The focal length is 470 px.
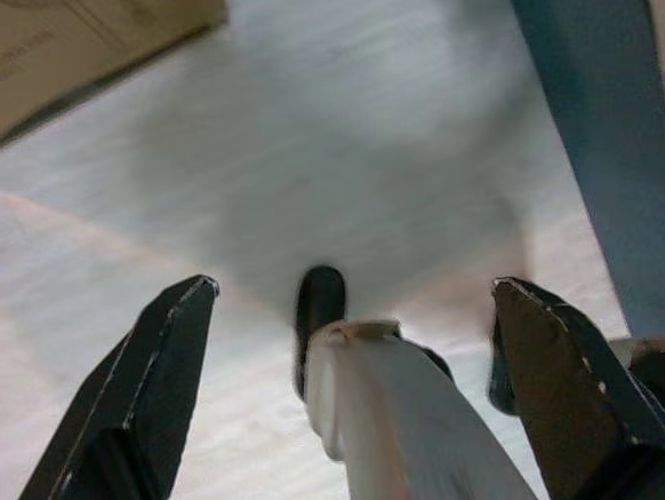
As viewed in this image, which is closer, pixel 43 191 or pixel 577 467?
pixel 577 467

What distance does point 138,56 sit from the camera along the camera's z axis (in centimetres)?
58.8

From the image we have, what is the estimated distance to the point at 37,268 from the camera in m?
0.638

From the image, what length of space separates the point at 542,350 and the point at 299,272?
58.1 cm

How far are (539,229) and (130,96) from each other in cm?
61.6

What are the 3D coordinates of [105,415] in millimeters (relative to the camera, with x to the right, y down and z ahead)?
(-33, 24, 67)

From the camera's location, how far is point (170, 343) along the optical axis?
3.21 inches

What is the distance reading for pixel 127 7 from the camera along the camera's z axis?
18.85 inches

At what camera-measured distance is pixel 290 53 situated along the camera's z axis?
25.39 inches

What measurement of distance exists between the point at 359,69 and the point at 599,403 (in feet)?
2.111

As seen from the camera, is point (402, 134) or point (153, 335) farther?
point (402, 134)

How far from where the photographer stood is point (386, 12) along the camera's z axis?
635 millimetres

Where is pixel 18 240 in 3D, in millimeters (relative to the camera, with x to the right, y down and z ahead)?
(-433, -13, 628)

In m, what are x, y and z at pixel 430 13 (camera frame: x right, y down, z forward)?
(0.136, -0.329, 0.640)

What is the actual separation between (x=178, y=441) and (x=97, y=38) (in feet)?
1.792

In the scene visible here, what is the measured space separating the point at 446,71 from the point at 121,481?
682 mm

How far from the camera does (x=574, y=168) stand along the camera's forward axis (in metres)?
0.664

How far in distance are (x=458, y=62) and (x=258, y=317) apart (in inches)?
18.05

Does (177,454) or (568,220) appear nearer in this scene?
(177,454)

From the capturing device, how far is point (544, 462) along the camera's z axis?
9.0 centimetres

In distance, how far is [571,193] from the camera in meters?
0.679
